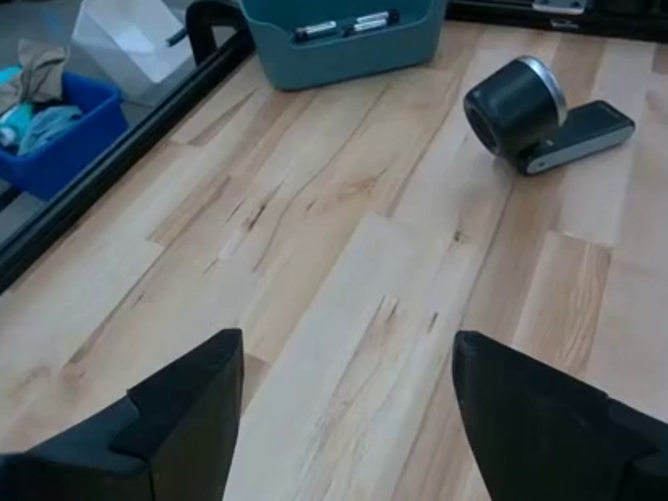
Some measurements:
(1) the camera and the spot at pixel (209, 385) more than 0.03 m apart? Answer yes or no.
Solution: yes
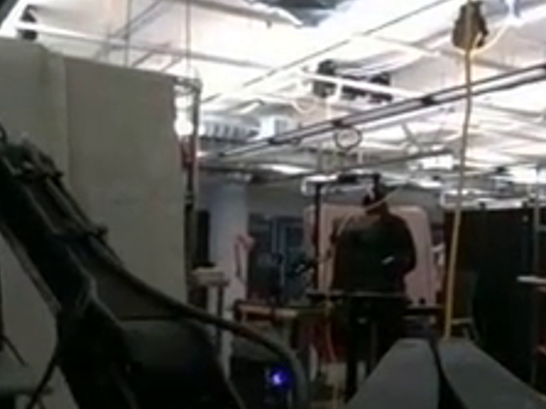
(2) the camera and the spot at pixel (378, 18) more than 3 m apart? Answer yes or no.
Solution: yes
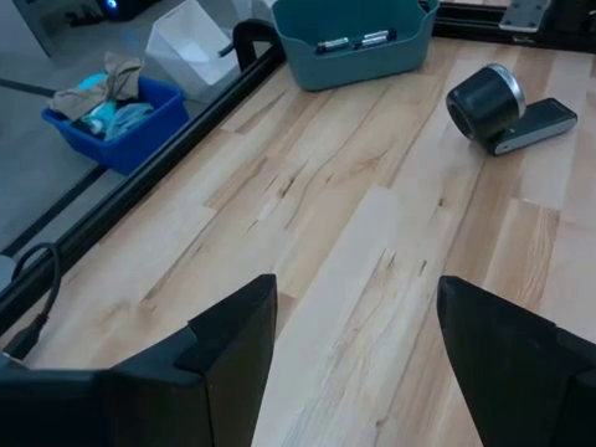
(3) the camera and the spot at pixel (509, 173) more than 0.2 m apart? Answer yes or no.
Solution: yes
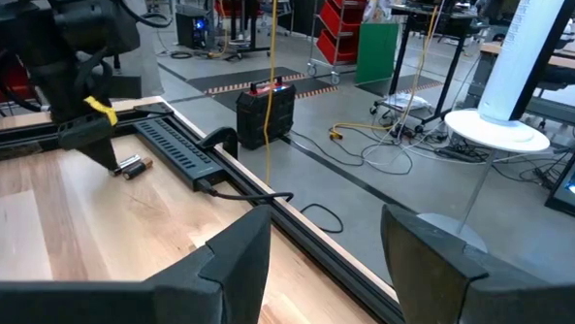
(4) the camera and the spot at pixel (294, 299) more than 0.15 m apart? Answer yes or no.
Solution: yes
